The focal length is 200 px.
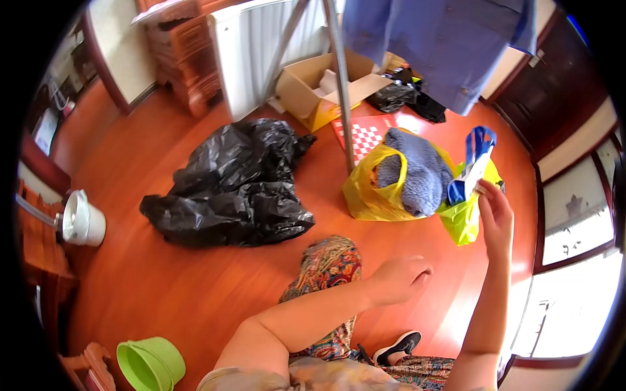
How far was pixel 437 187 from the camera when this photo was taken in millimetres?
521

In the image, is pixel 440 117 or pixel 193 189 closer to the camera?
pixel 193 189

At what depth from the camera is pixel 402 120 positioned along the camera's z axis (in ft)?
3.567

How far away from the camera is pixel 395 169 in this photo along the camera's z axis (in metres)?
0.553

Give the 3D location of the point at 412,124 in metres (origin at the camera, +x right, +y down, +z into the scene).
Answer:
(0.543, -0.485, 1.079)

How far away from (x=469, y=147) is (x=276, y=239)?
69.5cm

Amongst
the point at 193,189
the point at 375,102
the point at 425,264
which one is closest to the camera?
the point at 425,264

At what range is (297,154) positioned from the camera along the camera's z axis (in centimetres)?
74.1

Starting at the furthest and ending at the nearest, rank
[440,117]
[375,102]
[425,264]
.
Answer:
[440,117]
[375,102]
[425,264]

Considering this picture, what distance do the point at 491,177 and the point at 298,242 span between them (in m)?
0.872

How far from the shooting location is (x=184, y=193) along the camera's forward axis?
0.637m

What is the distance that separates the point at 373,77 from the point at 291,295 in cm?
97.2

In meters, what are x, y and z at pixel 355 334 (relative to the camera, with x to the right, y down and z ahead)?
(0.129, 0.526, 0.669)

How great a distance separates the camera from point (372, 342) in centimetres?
66.1

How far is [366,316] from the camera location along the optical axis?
0.685 m

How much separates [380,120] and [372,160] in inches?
24.57

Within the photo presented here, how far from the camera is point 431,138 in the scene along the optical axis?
1119mm

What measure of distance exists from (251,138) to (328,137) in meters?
0.386

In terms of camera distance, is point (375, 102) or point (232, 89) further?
point (375, 102)

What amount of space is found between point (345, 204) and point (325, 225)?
0.388ft

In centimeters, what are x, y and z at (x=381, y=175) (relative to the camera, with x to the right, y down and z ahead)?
(16.4, -7.8, 54.9)

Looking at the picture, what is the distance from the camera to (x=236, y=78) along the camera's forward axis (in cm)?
64.2

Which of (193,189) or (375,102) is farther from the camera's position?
(375,102)
